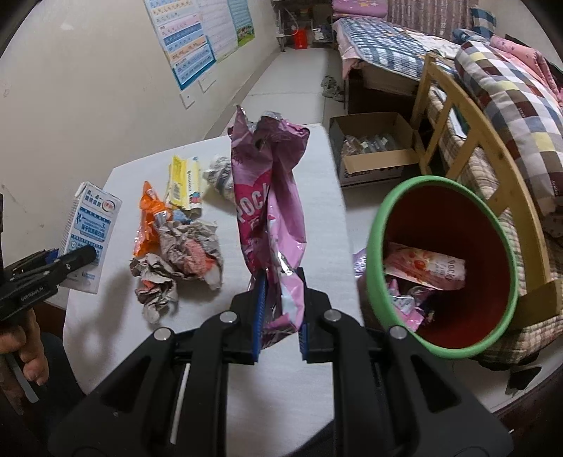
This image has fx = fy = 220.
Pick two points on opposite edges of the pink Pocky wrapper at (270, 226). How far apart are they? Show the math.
Actual span ≈ 3.8 cm
Edges: (238, 226), (305, 228)
Span in pixels = √((305 − 238)² + (228 − 226)²) = 67 px
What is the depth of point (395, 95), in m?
0.646
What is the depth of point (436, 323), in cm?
29.8
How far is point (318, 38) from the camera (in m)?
1.873
